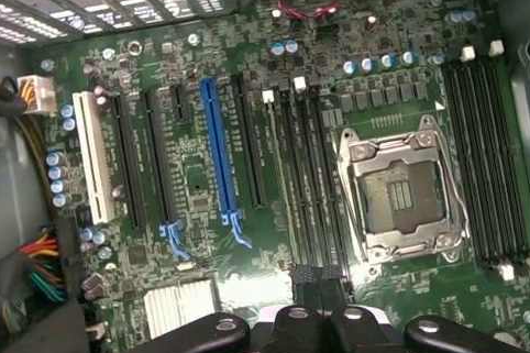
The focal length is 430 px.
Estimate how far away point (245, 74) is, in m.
0.30
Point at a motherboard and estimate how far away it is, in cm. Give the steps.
Position in the image: (235, 152)
Opposite edges: (79, 230), (520, 146)
Size in the image = sqrt((520 - 79)^2 + (230 - 146)^2) = 449 px
Real size: about 31.0 cm
Depth = focal length * real size / size in the image = 430 * 31.0 / 449 = 29.7 cm
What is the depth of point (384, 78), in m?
0.30
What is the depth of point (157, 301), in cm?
28.5
